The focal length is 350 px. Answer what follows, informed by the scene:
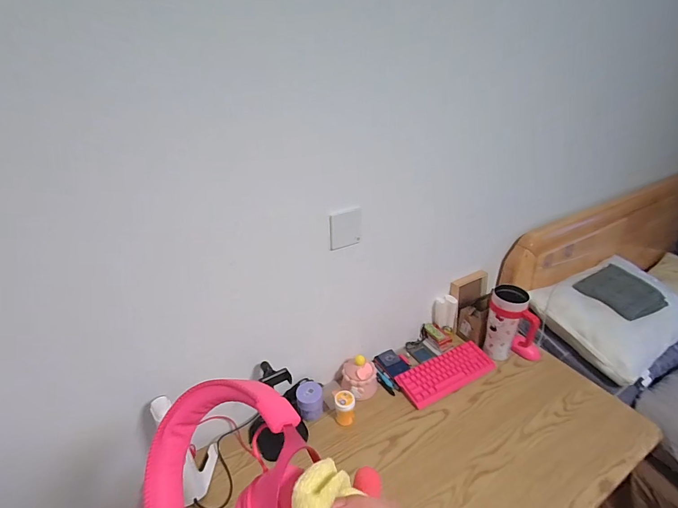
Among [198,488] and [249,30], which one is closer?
[198,488]

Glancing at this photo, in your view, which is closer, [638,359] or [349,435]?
[349,435]

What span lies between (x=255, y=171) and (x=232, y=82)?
25.5 centimetres

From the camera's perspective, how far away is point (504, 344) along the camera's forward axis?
1.069 metres

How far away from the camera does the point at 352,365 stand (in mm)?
984

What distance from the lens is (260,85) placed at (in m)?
1.041

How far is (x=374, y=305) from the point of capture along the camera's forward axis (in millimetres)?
1144

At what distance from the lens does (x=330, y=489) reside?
0.250 m

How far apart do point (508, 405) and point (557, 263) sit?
0.578 metres

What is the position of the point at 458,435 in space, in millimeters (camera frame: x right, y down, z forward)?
(300, 456, 883)

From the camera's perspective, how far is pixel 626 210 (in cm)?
128.5

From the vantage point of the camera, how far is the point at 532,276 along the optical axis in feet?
3.935

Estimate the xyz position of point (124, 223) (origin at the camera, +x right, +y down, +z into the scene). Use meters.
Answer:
(-0.651, -0.093, 1.062)

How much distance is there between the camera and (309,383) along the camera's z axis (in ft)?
3.119

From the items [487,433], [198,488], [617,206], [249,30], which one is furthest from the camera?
[617,206]

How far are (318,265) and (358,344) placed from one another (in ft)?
0.925

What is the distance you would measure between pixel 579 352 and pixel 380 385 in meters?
0.644

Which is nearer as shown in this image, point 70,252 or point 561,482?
point 561,482

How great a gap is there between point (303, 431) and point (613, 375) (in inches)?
36.39

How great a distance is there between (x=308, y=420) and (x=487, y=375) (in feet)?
1.771

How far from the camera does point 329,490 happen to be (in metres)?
0.248

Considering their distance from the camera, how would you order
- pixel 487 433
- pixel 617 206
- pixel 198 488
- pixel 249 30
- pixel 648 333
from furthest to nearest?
1. pixel 617 206
2. pixel 648 333
3. pixel 249 30
4. pixel 487 433
5. pixel 198 488

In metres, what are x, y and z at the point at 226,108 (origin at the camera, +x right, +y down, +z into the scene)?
(-0.334, -0.433, 1.046)
